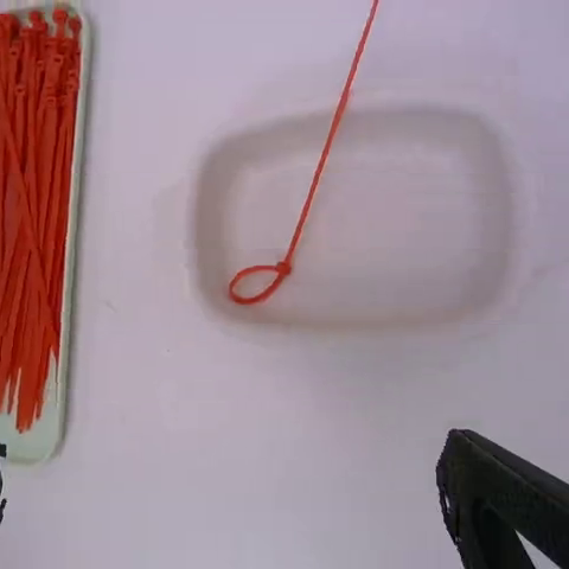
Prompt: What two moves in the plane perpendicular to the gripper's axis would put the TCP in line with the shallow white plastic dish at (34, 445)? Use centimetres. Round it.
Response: 15 cm left and 20 cm down.

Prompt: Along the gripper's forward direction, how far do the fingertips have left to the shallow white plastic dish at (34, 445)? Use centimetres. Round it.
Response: 21 cm.

